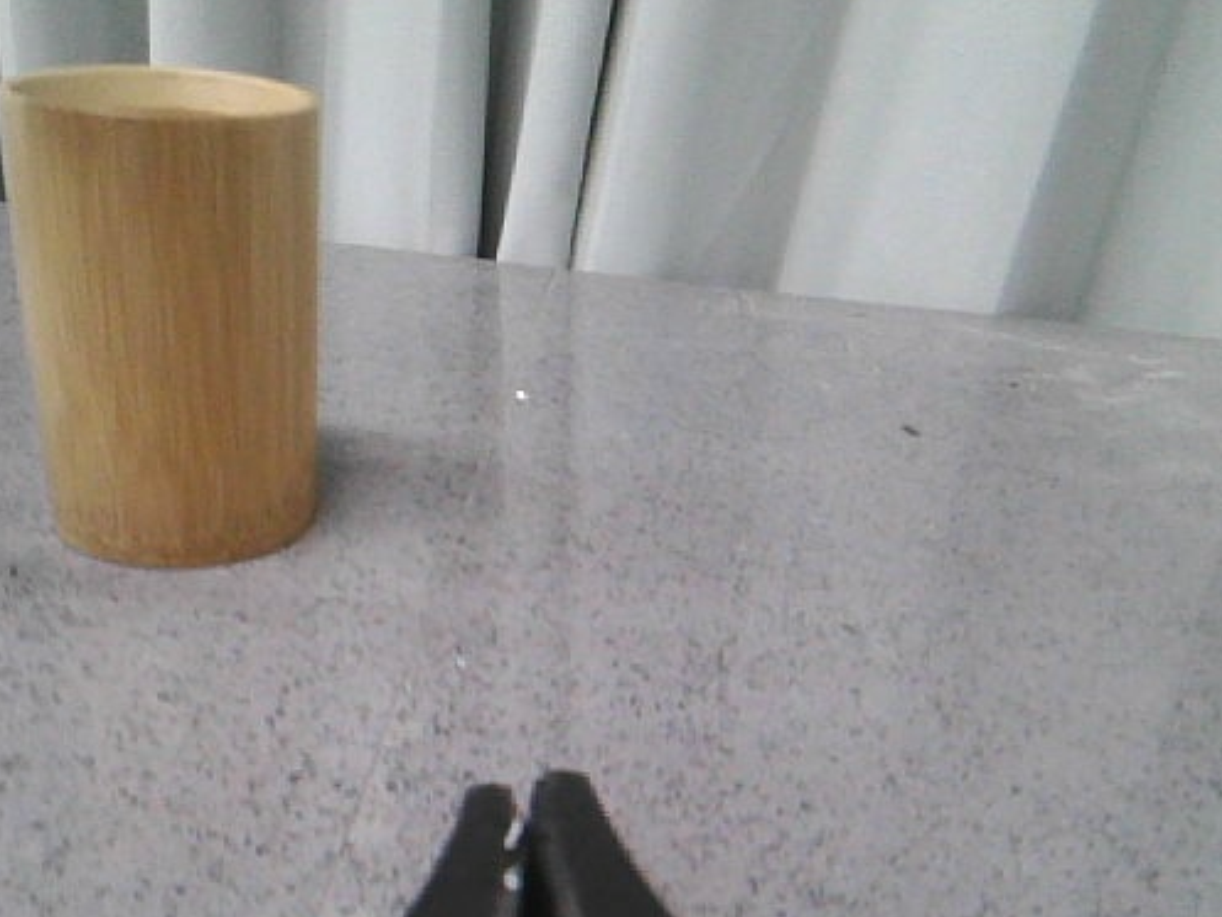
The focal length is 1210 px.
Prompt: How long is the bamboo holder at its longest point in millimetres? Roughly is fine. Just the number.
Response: 145

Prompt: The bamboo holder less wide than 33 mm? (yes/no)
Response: No

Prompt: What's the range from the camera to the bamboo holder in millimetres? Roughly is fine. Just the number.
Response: 312

